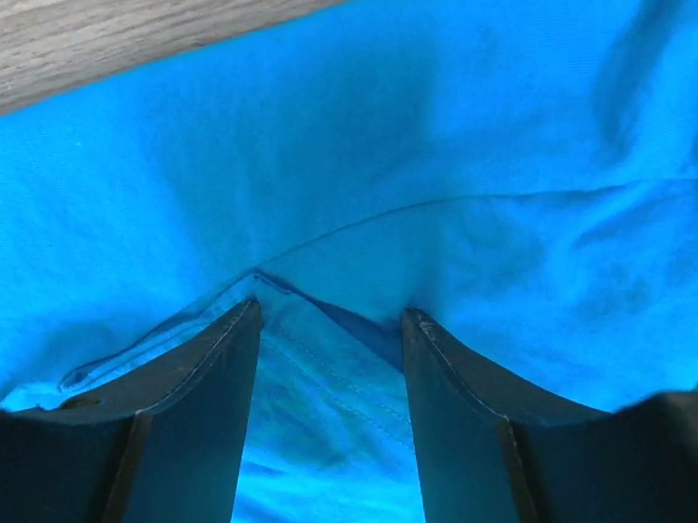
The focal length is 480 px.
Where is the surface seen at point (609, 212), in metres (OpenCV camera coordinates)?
(0.073, -0.014, 0.136)

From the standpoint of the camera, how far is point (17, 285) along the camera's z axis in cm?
15.9

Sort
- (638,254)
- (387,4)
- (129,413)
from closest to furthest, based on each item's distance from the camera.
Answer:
(129,413)
(387,4)
(638,254)

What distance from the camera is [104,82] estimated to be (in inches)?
4.99

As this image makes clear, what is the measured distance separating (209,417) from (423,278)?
0.078 meters

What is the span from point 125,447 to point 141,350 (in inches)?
4.56

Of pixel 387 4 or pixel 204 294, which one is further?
pixel 204 294

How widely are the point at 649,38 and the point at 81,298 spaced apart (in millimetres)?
179

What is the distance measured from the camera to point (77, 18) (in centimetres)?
12.6

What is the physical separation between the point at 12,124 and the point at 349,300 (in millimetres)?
111

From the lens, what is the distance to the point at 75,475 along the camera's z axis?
51 millimetres

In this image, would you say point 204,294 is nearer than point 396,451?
Yes

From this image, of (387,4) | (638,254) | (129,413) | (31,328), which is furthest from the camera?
(31,328)

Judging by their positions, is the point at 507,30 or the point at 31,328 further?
the point at 31,328

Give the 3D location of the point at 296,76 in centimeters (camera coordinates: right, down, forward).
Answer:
(-1.4, -4.9, 12.6)

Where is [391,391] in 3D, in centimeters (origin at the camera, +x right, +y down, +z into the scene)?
(1.5, 4.5, 16.5)

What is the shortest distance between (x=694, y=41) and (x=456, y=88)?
0.056 metres

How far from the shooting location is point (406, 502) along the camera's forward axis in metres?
0.183

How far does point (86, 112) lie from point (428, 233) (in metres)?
0.103

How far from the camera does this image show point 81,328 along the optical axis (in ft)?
0.531

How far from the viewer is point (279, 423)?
0.173 meters

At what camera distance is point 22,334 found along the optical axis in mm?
166

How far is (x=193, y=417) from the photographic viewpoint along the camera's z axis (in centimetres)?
8.2
